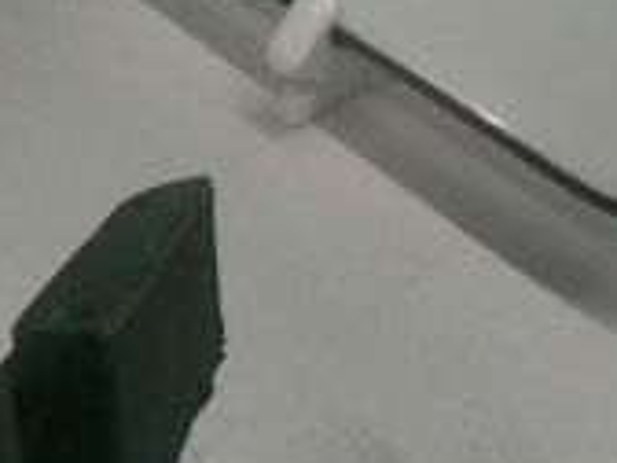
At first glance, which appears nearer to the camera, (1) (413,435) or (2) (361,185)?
(1) (413,435)

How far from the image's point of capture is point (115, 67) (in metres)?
0.230

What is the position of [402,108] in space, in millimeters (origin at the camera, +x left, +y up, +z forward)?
(-26, 34, 219)

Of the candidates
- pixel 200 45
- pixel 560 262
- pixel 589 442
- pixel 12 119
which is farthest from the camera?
pixel 200 45

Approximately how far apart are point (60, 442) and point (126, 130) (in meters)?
0.150

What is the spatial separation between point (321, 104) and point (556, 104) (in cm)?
6.8

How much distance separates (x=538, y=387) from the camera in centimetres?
16.3

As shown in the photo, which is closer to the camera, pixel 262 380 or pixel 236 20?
pixel 262 380

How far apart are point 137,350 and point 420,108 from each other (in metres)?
0.157

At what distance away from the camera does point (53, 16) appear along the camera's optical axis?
245mm

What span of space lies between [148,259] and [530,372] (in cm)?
10.9

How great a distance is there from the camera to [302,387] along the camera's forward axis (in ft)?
0.540

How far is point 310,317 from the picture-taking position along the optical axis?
0.176 meters

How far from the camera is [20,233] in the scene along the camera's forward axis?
192 mm

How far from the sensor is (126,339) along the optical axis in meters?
0.072

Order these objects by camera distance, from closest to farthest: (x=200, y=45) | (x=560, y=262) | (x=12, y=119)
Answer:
(x=560, y=262) → (x=12, y=119) → (x=200, y=45)

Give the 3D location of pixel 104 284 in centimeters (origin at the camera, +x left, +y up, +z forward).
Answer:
(1.9, -0.5, 7.7)

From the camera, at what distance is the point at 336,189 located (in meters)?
0.200

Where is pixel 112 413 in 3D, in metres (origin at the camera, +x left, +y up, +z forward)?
(0.017, -0.016, 0.071)

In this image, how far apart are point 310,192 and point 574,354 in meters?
0.074

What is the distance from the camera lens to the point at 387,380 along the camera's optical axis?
165 millimetres

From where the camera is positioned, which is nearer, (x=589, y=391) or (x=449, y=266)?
(x=589, y=391)
